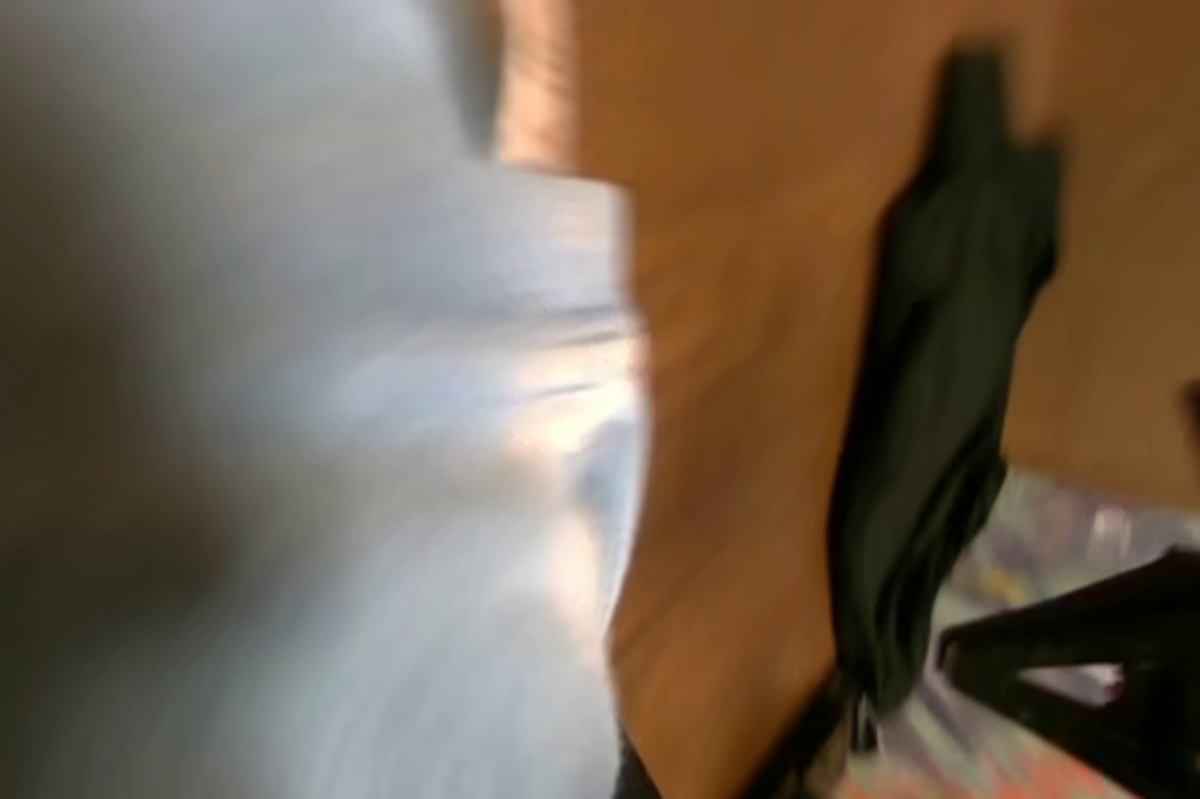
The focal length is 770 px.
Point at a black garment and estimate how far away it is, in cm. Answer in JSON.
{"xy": [967, 234], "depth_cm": 54.4}
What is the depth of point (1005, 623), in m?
0.235
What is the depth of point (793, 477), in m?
0.449
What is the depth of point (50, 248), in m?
0.156
